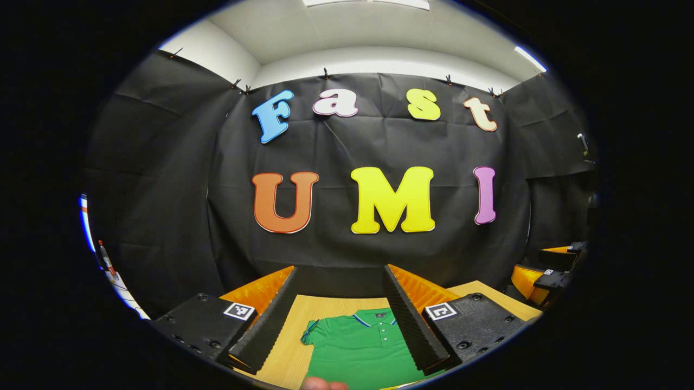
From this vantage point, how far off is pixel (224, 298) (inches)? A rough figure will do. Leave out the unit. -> 3
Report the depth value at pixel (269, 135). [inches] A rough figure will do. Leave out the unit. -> 32
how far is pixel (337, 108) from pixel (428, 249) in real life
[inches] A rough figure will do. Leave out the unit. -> 36
